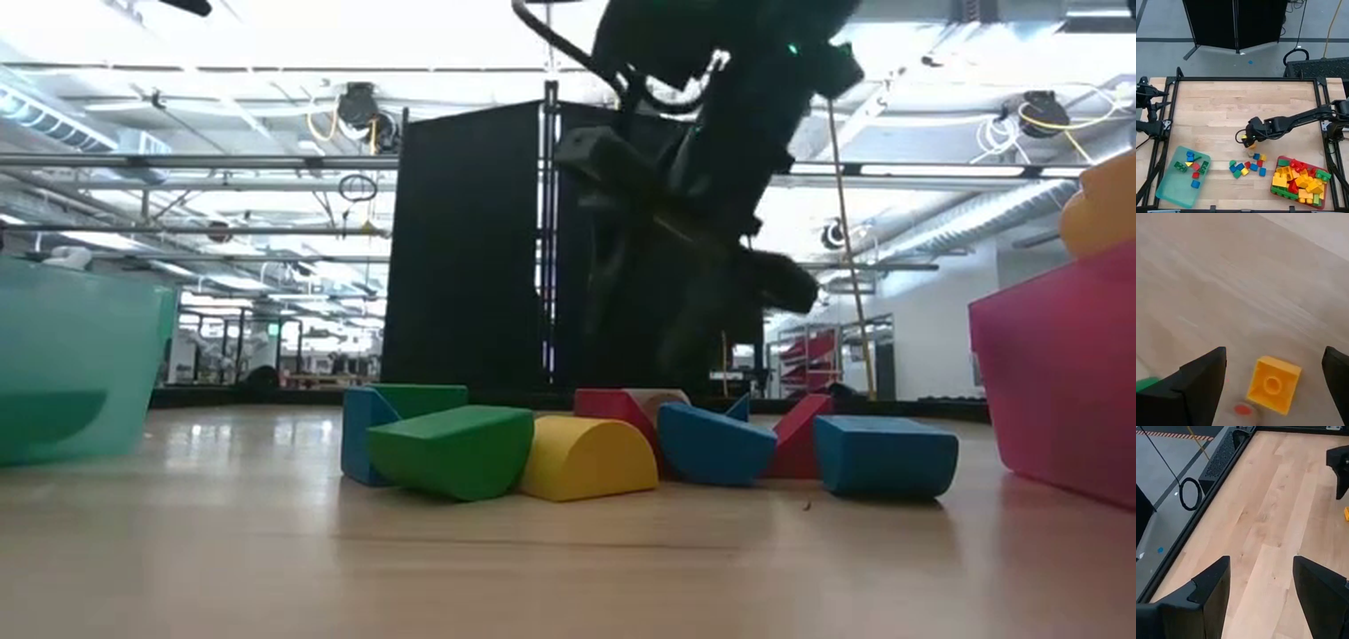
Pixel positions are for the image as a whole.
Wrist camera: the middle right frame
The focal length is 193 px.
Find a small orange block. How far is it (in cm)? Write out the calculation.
Position in the image: (1274, 384)
Endpoints: (1252, 377), (1294, 391)
Apparent span = √((1294 − 1252)² + (391 − 377)²) = 44 px
True span ≈ 3.3 cm
Depth = focal length × true span / apparent span = 193 × 3.3 / 44 = 14.5 cm
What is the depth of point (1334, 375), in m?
0.092
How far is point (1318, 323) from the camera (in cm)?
15.0
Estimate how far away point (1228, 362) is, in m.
0.177
